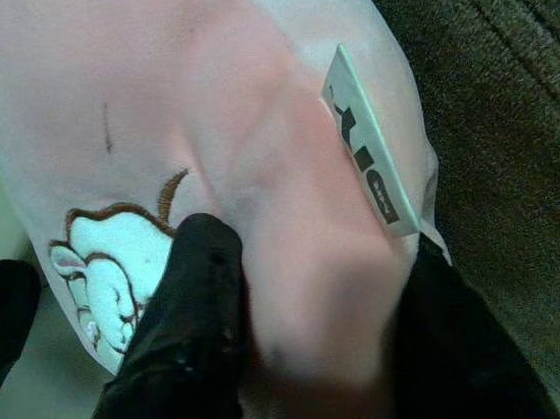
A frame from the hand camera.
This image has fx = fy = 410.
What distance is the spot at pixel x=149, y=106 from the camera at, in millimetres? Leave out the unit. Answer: 90
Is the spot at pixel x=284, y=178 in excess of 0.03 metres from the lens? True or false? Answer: true
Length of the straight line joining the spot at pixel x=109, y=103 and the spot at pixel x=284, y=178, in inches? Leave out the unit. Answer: 2.0
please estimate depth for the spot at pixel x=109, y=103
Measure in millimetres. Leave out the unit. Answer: 94
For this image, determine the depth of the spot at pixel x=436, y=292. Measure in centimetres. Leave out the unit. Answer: 6.3
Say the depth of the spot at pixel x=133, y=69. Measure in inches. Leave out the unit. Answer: 3.5
